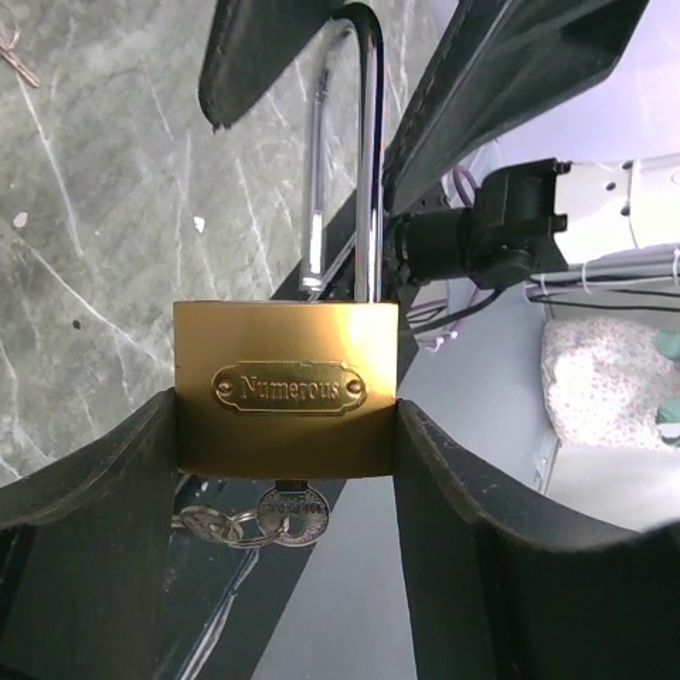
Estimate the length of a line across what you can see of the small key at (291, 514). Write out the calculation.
Actual span ≈ 2.1 cm
Endpoints: (257, 514), (329, 514)
Apparent span = 329 − 257 = 72 px
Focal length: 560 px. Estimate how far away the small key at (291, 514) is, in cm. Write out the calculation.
Depth = focal length × actual span ÷ apparent span = 560 × 2.1 ÷ 72 = 16.3 cm
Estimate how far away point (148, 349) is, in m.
0.308
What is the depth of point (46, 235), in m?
0.265
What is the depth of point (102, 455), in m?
0.099
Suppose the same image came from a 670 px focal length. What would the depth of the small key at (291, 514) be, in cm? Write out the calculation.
Depth = focal length × actual span ÷ apparent span = 670 × 2.1 ÷ 72 = 19.5 cm
